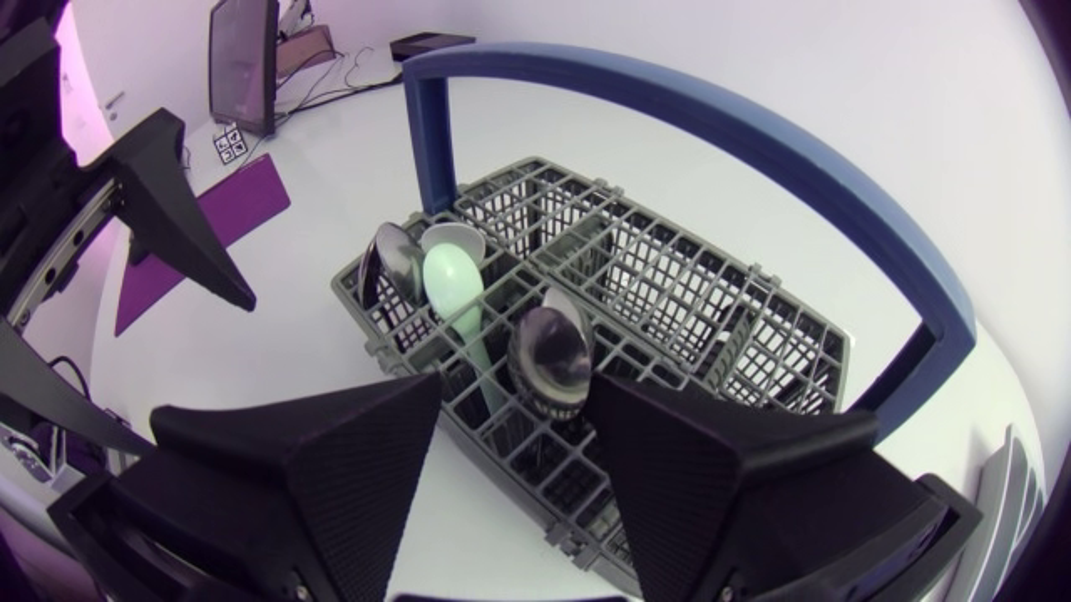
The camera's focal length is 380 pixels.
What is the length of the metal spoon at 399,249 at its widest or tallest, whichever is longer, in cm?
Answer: It measures roughly 3.6 centimeters.
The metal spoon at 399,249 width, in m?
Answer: 0.017 meters
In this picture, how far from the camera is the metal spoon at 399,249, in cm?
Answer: About 14.7 centimeters from the camera.
